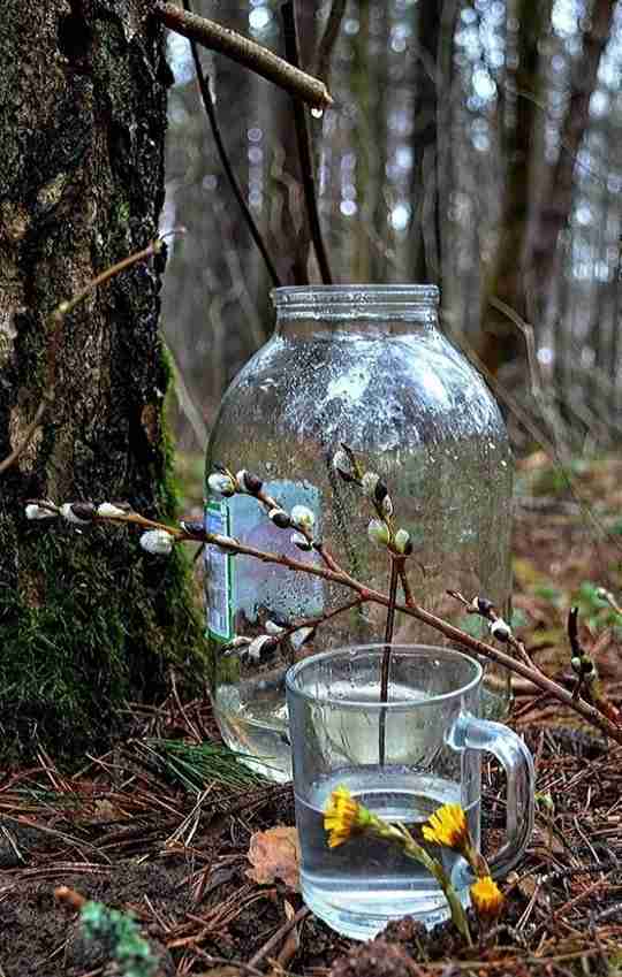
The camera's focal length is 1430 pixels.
Okay, and how long is the mug rim at (380, 649)?

about 7.9 centimetres

how wide would u say the glass jar is

about 16.0 centimetres

The glass jar at (395, 437) to the jar neck at (356, 308), how far?

about 6.9 centimetres

